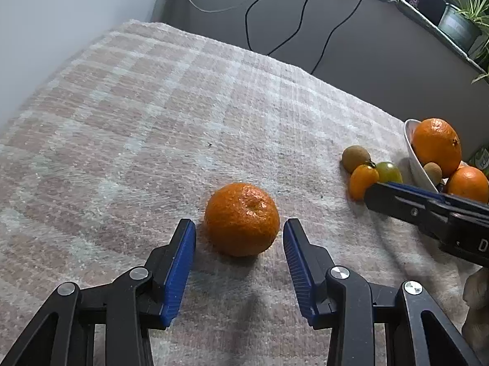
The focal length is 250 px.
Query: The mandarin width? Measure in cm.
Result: Around 3.9 centimetres, I'd say.
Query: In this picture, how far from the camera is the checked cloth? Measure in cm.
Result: Approximately 16.8 centimetres.
